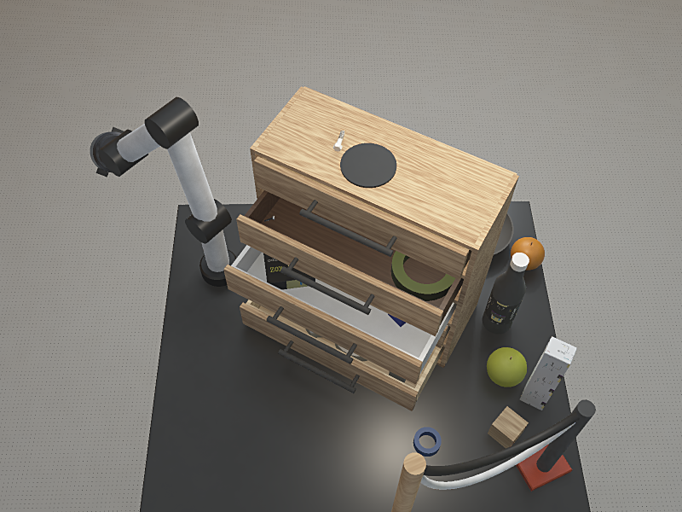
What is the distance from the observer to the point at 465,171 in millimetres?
1203

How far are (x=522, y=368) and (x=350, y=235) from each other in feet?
1.516

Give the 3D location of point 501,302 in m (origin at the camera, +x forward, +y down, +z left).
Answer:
(1.411, 0.088, -0.304)

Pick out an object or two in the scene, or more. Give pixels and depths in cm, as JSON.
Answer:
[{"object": "block", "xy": [507, 427], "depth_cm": 135.3}, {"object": "bottle", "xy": [506, 296], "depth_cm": 139.2}]

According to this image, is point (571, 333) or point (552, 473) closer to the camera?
point (552, 473)

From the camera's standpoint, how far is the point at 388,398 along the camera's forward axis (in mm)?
1419

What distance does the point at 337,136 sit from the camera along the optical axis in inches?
48.86

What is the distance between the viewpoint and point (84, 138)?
2928mm

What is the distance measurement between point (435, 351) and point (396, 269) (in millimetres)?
235

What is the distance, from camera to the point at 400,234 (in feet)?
3.842

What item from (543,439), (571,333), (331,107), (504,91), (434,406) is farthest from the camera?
(504,91)

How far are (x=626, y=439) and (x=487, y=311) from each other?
108.6 cm

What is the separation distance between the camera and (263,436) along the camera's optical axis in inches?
54.69

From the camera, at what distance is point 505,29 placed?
10.827 ft

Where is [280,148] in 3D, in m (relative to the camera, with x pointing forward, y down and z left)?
(1.226, -0.176, 0.099)

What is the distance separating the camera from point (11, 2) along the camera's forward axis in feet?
11.052

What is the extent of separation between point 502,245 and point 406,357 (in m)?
0.496

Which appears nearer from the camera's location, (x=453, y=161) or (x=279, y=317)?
(x=453, y=161)
